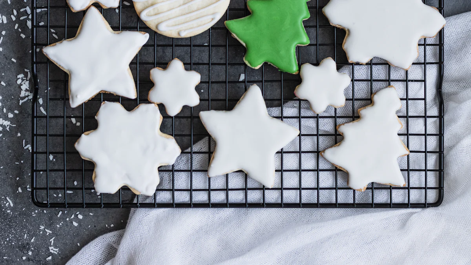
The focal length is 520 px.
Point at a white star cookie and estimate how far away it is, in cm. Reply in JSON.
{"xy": [97, 58], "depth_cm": 39.7}
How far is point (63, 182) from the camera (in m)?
0.426
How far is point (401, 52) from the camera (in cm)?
39.8
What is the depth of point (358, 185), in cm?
40.0
